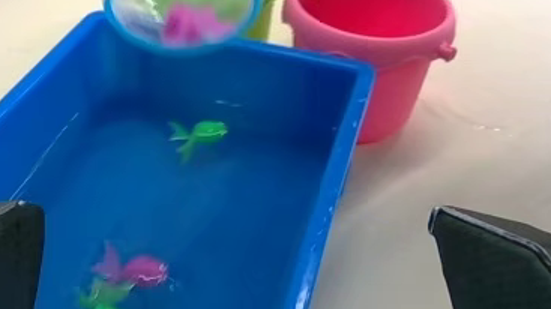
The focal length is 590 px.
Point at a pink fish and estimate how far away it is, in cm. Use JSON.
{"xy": [144, 272], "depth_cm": 32.0}
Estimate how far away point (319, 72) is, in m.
0.360
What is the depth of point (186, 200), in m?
0.366
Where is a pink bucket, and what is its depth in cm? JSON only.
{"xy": [382, 17], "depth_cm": 44.0}
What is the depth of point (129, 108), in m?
0.417
